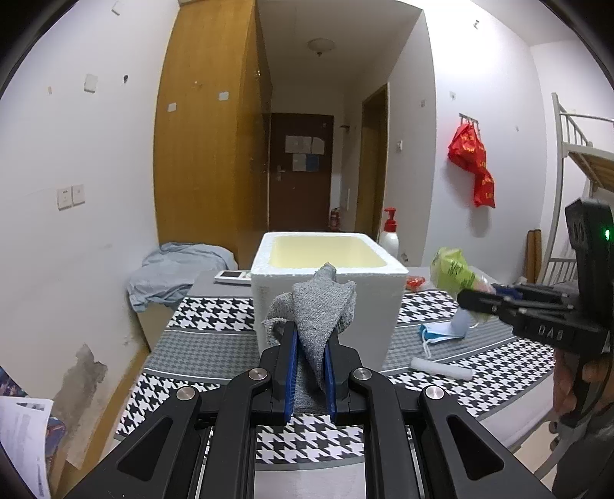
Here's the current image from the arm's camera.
Seen from the camera, of the white foam box at pixel (372, 306) and the dark brown door at pixel (299, 173) the further one is the dark brown door.
Seen from the camera, the tall wooden wardrobe at pixel (207, 154) lies at a depth of 125 cm.
The range from the camera to the spot at (204, 373) is 30 cm.
The spot at (269, 90) is farther from the camera than the spot at (164, 133) by 158 cm.
Between the spot at (325, 80) and the spot at (510, 239), the one that comes first in depth is the spot at (510, 239).
Between the spot at (433, 125) and the spot at (443, 315), the object deeper in the scene is the spot at (433, 125).
Measured in 3D, the distance from the dark brown door at pixel (299, 173) to the spot at (204, 373) is 385 cm.
